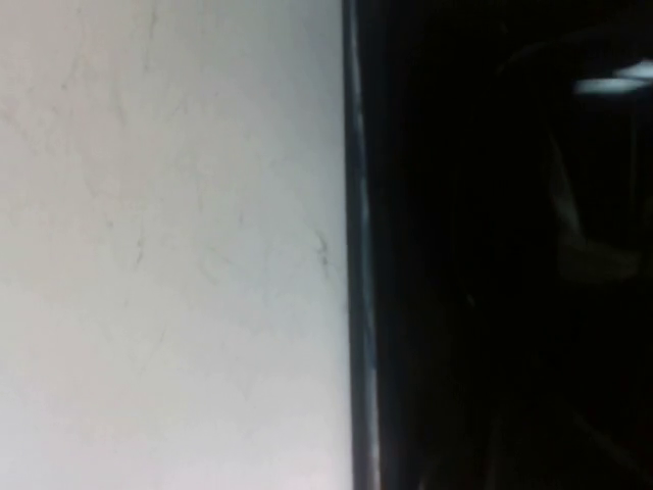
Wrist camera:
**Question:** Report the point-to-point distance between the spot at pixel [22, 459] and the spot at pixel [133, 291]. I need it in inches. Use a full sentence.
**Answer:** The distance from the spot at pixel [22, 459] to the spot at pixel [133, 291] is 2.0 in.

**Question:** Could you estimate how far the spot at pixel [73, 176] is from the camera, in inches? Use a full sentence.
**Answer:** In camera coordinates, the spot at pixel [73, 176] has a depth of 5.2 in.

**Question:** Distance between the spot at pixel [34, 88] and the spot at pixel [73, 176] please
I need it in inches. Use a full sentence.
**Answer:** A string stretched from the spot at pixel [34, 88] to the spot at pixel [73, 176] would measure 0.8 in.

**Question:** Looking at this photo, what's the depth of the spot at pixel [34, 88], in inches? Use a full sentence.
**Answer:** Measured from the camera, the spot at pixel [34, 88] is 5.1 in away.

**Question:** how much further back is the spot at pixel [22, 459] compared to the spot at pixel [199, 43]
I need it in inches. Use a full sentence.
**Answer:** In this image, the spot at pixel [22, 459] is behind the spot at pixel [199, 43] by roughly 0.8 in.

**Question:** So how far away from us is the spot at pixel [96, 187] in this picture, in inches? Use a full sentence.
**Answer:** In camera coordinates, the spot at pixel [96, 187] has a depth of 5.3 in.

